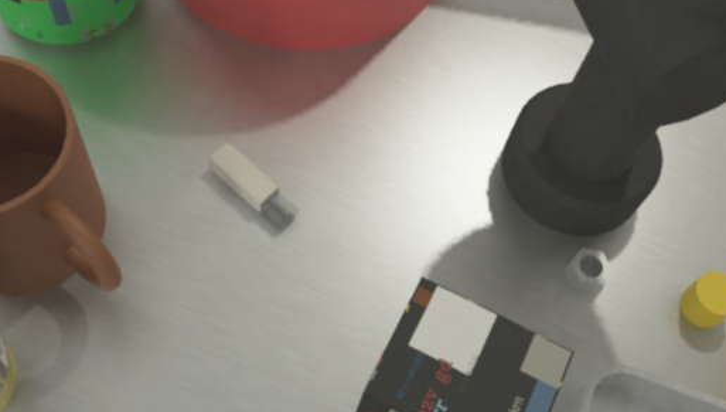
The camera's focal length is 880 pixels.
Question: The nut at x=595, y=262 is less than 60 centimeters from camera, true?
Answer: yes

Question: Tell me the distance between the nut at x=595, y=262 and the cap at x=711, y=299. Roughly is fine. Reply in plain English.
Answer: 6 centimeters

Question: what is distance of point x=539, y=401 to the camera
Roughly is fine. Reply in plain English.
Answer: Roughly 23 centimeters from the viewpoint.

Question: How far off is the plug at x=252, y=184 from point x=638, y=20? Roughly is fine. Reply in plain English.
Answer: About 21 centimeters, straight-line.

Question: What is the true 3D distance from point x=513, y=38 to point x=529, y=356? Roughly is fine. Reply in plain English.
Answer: roughly 33 centimeters

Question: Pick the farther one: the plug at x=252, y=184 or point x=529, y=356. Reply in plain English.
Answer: The plug at x=252, y=184 is the more distant one.

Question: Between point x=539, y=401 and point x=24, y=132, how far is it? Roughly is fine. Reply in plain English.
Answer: 32 centimeters

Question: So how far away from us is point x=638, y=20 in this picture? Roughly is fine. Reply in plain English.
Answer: Somewhere near 35 centimeters.

